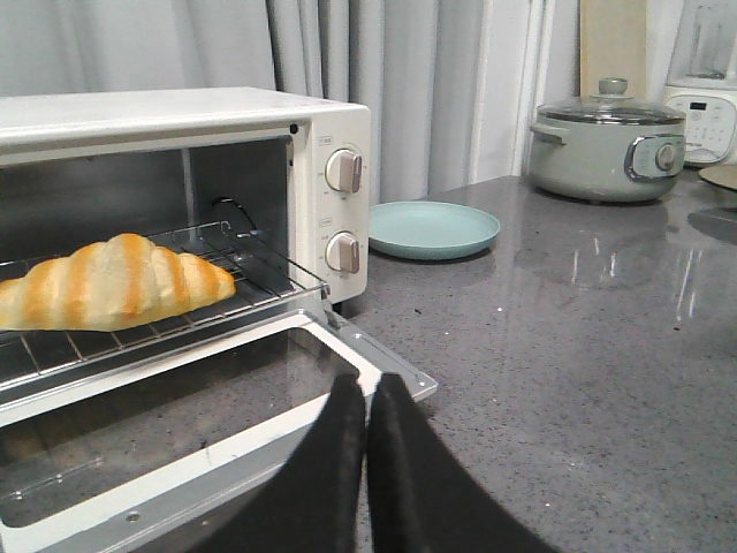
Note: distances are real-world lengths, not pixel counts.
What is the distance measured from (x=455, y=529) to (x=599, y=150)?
89.4 cm

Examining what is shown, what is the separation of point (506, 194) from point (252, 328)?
2.047ft

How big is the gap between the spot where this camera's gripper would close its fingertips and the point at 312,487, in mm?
44

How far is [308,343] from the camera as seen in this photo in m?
0.464

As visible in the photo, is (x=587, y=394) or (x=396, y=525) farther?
(x=587, y=394)

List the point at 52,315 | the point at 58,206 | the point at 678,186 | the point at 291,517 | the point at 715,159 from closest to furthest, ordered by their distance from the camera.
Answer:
1. the point at 291,517
2. the point at 52,315
3. the point at 58,206
4. the point at 678,186
5. the point at 715,159

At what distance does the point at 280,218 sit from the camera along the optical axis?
0.509 meters

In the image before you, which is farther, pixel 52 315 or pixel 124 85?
pixel 124 85

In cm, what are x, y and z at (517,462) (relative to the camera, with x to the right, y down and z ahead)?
(9.6, 13.5, 36.9)

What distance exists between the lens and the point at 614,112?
88.2cm

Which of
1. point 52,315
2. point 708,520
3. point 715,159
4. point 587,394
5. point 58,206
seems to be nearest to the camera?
point 708,520

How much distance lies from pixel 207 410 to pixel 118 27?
0.420 metres

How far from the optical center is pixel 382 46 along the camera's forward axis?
85.7 centimetres

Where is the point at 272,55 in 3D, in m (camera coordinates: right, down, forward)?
(-0.124, -0.253, 0.731)

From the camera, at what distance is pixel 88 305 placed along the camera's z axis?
0.357 metres

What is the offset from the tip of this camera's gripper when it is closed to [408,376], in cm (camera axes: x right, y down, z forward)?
(2.8, 5.3, 28.4)

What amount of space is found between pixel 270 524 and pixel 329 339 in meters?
0.381

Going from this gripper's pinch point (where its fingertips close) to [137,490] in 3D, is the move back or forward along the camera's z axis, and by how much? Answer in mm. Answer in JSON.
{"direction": "forward", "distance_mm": 187}

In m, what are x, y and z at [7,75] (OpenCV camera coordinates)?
(-0.342, -0.169, 0.542)

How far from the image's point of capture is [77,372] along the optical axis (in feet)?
1.297

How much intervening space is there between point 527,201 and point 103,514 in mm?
782

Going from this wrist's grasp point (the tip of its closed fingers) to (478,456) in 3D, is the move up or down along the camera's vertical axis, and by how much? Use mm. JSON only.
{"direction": "down", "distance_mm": 100}

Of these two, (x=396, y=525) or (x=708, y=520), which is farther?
(x=708, y=520)

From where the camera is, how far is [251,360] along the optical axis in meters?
0.483

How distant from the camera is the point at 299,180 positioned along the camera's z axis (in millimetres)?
458

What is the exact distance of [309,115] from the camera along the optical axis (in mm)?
441

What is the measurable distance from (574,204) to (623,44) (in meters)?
0.452
